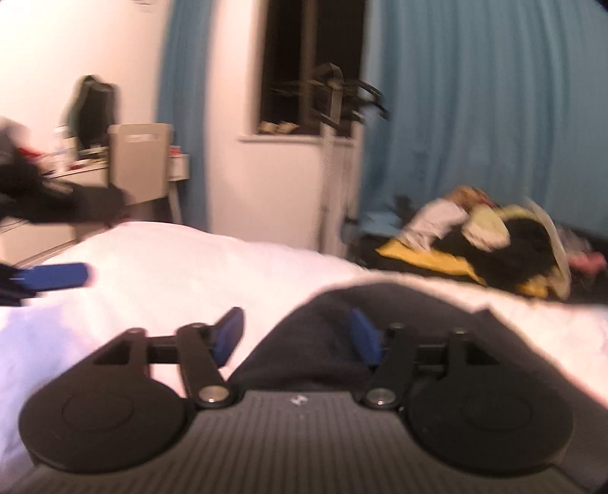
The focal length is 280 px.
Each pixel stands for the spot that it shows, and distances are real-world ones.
Distance (the point at (296, 67), the point at (234, 261)):
1.513 m
Distance (the point at (135, 151), the point at (88, 102)):
0.691 m
Distance (the point at (66, 135), the point at (204, 68)):
0.937 m
camera-to-point at (296, 67) distance:
1.465 m
the point at (519, 169) depth:
1.025 m
the point at (204, 68) distance from lens:
1.469 m
